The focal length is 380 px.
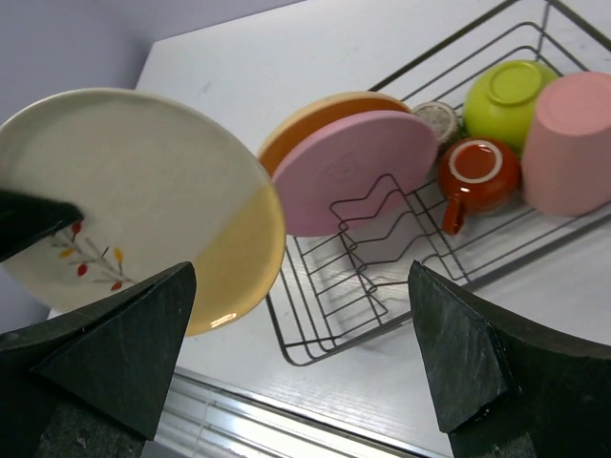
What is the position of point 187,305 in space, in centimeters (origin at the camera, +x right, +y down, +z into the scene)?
(-4.8, 3.0, 14.3)

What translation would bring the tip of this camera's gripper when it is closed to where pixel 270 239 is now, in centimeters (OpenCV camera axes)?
(-2.5, -1.0, 11.7)

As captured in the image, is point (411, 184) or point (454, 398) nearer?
point (454, 398)

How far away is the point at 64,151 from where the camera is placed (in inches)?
9.20

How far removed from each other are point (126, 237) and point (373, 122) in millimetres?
220

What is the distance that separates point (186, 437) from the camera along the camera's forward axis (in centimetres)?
52.0

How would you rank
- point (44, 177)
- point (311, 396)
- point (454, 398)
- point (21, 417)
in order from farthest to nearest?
point (311, 396) > point (44, 177) > point (454, 398) > point (21, 417)

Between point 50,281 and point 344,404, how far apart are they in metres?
0.334

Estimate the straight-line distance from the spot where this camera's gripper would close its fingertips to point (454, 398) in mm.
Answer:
71

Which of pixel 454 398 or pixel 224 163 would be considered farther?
pixel 224 163

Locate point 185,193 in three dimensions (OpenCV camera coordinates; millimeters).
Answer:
(-87, -23, 258)

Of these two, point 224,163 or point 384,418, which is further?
point 384,418

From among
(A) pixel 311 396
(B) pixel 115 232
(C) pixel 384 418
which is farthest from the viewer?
(A) pixel 311 396

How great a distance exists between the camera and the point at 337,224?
46.9 cm

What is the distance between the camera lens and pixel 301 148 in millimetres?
332

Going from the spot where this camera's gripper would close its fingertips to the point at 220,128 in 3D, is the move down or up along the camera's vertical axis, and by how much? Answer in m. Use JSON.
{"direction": "up", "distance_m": 0.079}

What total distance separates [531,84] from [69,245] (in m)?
0.447

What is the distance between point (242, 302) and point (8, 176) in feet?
0.576

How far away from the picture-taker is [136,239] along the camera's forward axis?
0.275m

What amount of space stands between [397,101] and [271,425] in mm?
411

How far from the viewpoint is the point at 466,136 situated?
448 millimetres

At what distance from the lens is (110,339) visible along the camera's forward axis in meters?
0.090

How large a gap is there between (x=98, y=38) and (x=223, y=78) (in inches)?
14.24

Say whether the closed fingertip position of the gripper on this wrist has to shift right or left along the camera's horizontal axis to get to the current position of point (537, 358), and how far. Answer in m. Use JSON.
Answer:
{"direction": "right", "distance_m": 0.044}

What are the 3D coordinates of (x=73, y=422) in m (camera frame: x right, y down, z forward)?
(-0.049, 0.040, 0.076)

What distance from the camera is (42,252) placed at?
0.264m

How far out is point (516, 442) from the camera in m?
0.073
